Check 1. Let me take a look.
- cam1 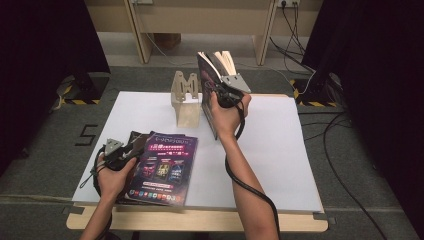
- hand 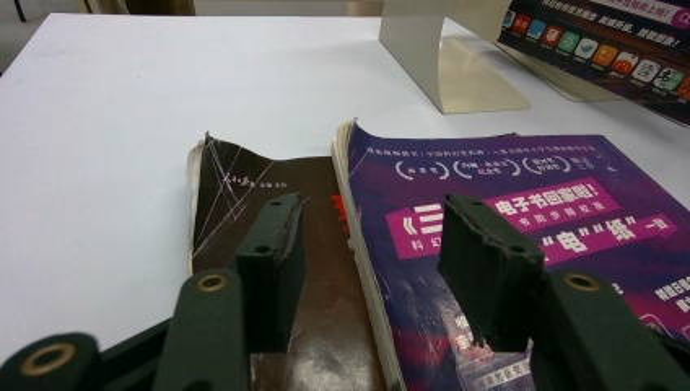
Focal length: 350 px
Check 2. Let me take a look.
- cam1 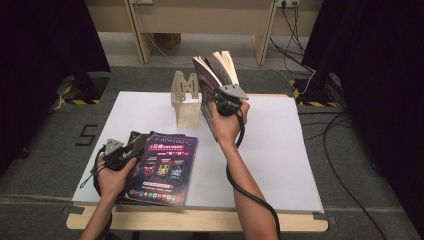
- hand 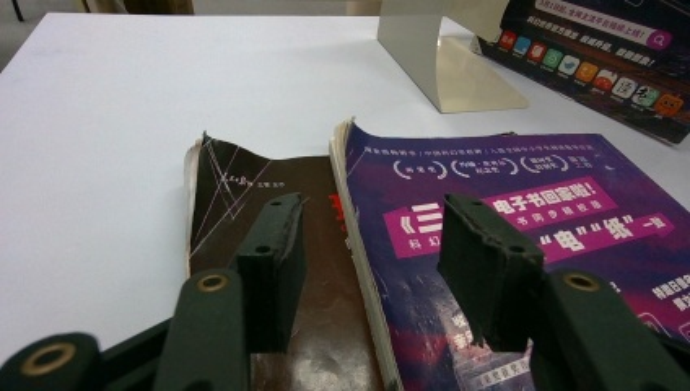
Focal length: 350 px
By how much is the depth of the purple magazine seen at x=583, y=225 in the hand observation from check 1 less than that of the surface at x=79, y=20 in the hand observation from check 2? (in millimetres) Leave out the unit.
136
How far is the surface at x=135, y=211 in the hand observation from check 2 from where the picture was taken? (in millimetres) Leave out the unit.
170
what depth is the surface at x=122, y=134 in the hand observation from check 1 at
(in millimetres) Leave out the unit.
209
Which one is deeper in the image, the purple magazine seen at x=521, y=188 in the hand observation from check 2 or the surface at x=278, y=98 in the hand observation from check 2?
surface at x=278, y=98 in the hand observation from check 2
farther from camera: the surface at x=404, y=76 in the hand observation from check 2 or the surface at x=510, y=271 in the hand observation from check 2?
surface at x=404, y=76 in the hand observation from check 2
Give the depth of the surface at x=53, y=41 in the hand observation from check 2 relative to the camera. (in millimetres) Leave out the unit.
280
